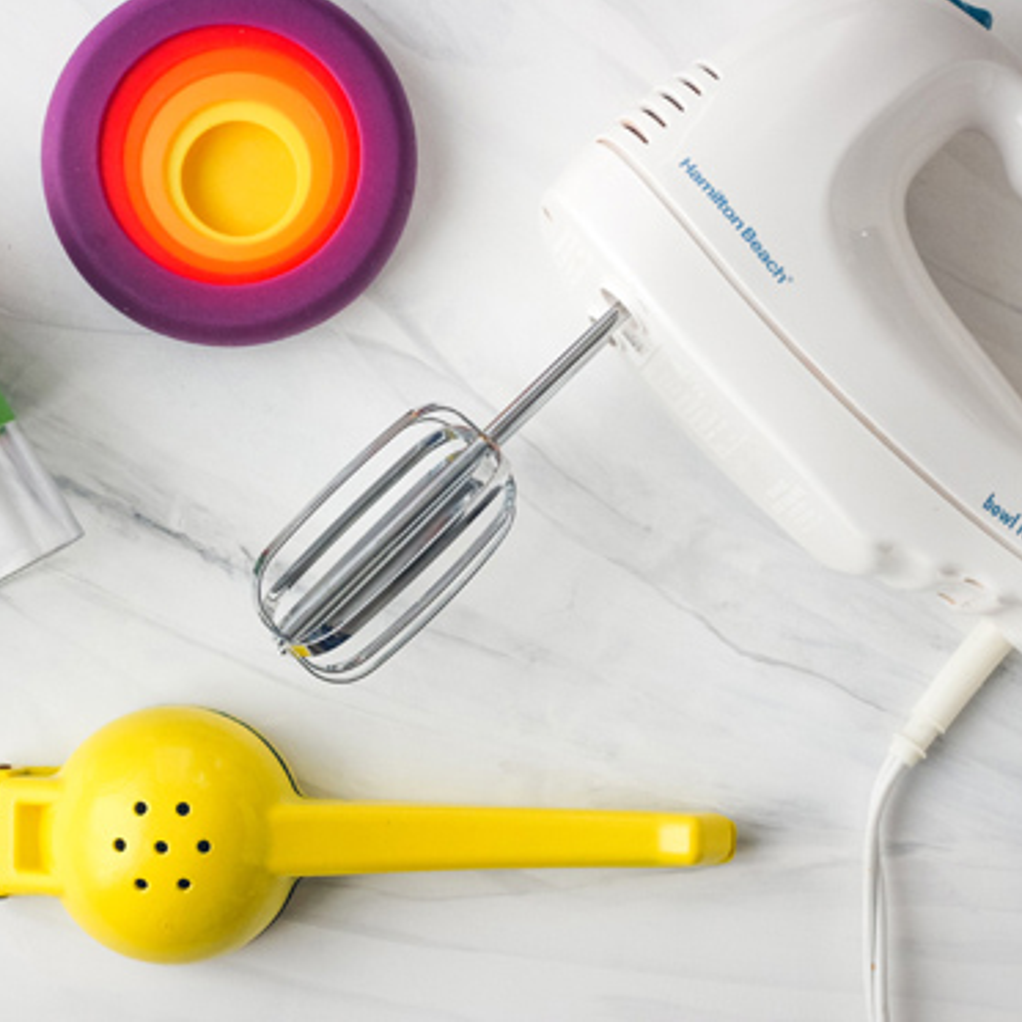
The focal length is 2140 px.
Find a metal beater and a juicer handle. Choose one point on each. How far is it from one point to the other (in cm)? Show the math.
Metal beater: at (402, 528), depth ~ 59.8 cm
Juicer handle: at (482, 839), depth ~ 62.0 cm
Difference across the image ~ 9.3 cm
Depth difference = 62.0 - 59.8 = 2.2 cm
Straight-line distance = sqrt(difference across the image**2 + depth difference**2) = sqrt(9.3**2 + 2.2**2) = 9.6 cm
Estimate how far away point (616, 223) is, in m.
0.57
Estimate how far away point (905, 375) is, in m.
0.56
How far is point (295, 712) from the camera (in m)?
0.65
